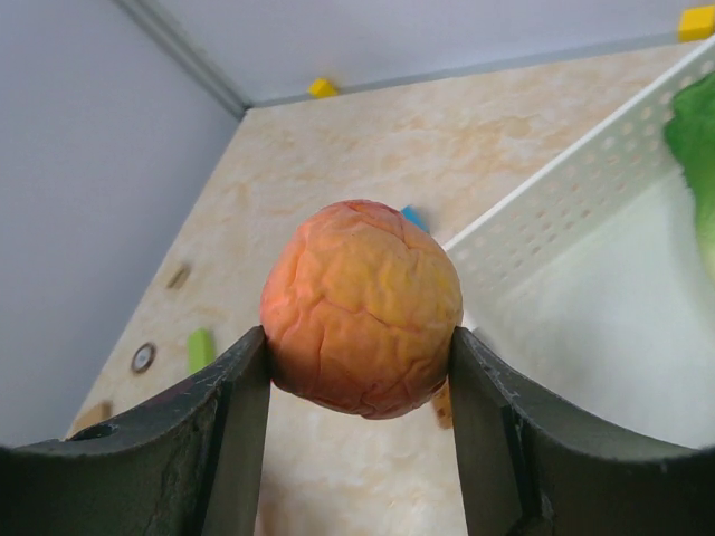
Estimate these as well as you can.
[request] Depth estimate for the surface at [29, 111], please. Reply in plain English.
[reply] 23.8 in from the camera.
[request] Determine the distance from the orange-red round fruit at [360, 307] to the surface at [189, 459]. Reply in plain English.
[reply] Approximately 2.3 in.
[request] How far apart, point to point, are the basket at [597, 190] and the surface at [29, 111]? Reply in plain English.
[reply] Best guess: 25.5 in.
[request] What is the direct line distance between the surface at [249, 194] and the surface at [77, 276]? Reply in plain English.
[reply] Somewhere around 10.2 in.
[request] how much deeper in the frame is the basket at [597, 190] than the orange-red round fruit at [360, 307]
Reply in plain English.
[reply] Approximately 8.4 in.
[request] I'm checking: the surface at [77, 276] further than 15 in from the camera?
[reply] yes
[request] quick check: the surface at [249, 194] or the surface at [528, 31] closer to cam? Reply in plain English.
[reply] The surface at [528, 31], it seems.
